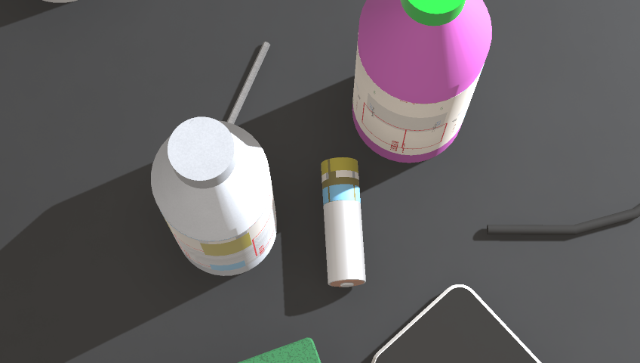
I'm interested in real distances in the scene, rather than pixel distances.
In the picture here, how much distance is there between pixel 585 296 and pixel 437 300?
8.4cm

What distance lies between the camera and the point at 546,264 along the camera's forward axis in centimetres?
63.7

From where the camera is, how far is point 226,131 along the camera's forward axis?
506 millimetres

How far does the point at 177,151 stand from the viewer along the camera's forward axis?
0.50 meters

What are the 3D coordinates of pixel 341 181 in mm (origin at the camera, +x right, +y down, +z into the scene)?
(12, 0, 629)

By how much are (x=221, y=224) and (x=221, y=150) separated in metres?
0.05

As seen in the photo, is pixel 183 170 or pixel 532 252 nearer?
pixel 183 170

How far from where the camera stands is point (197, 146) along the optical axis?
19.86 inches

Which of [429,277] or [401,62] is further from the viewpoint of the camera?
[429,277]

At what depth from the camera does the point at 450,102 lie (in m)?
0.57

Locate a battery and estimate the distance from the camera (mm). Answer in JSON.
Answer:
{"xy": [343, 222], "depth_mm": 622}

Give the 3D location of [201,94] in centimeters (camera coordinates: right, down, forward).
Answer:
(-7.0, -5.1, 66.5)

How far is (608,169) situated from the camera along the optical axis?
0.65 meters

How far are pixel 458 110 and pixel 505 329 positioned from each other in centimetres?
12.5

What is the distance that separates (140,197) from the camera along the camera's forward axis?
0.65 meters

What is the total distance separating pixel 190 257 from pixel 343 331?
94mm

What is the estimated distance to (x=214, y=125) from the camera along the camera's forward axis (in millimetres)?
507

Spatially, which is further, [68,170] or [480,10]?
[68,170]
